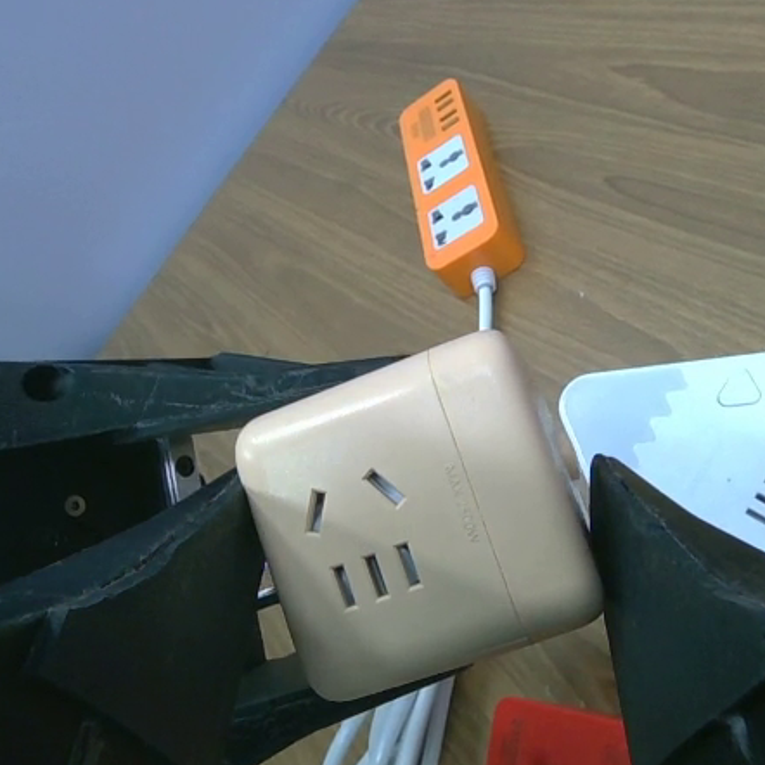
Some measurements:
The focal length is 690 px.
Operator: Which statement about distance from the camera is false: the plug is nearer or the white triangular power strip is nearer?
Robot: the white triangular power strip is nearer
Operator: An instruction says 'move ___ from the plug to reach the white triangular power strip' in the camera's view. Which word would make it wrong, left or right?
Robot: left
Operator: In a horizontally flipped copy of this photo, is the white triangular power strip to the left or right of the plug?
Robot: left
